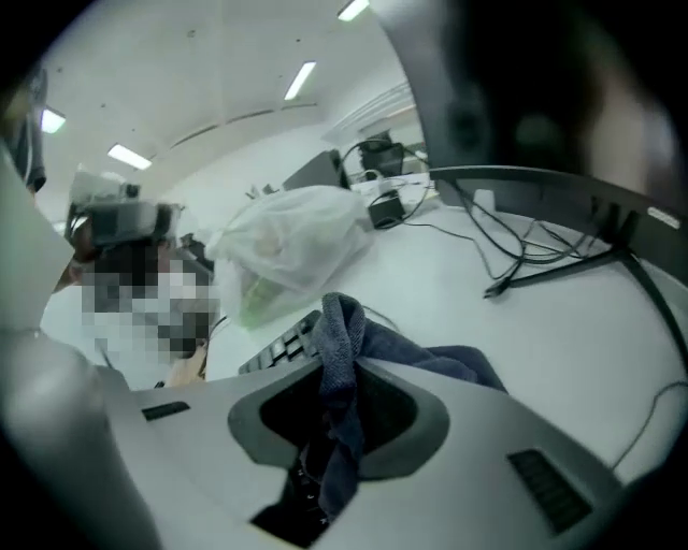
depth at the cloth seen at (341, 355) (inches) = 3.8
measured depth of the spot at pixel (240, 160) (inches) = 110.9
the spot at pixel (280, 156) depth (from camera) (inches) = 125.2
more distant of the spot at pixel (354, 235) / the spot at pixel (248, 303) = spot at pixel (354, 235)
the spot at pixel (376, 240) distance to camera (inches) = 13.1
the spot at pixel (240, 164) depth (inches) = 111.8
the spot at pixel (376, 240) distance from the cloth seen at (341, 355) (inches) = 10.9
